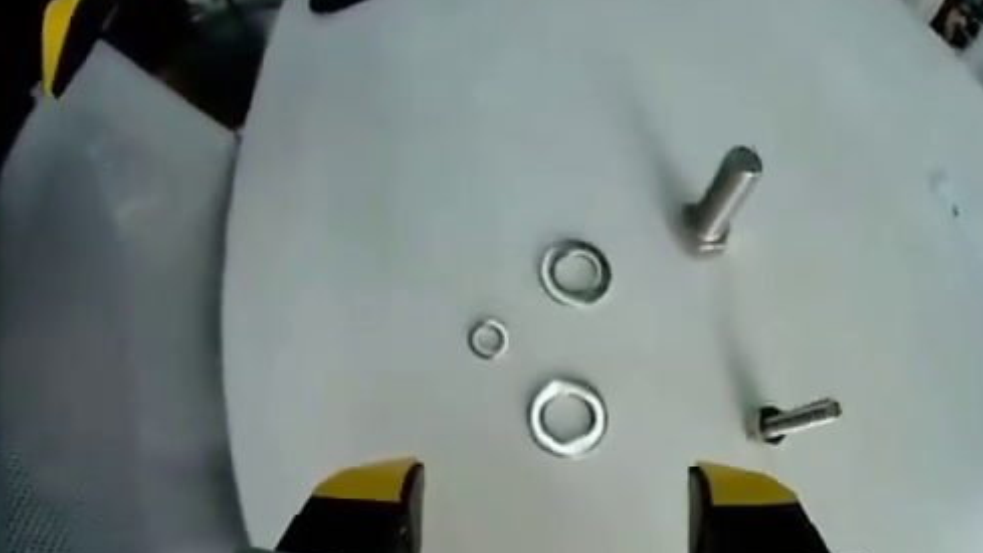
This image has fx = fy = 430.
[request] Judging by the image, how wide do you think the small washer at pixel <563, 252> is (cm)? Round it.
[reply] Approximately 4 cm.
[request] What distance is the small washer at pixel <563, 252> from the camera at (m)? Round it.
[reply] Approximately 0.22 m.
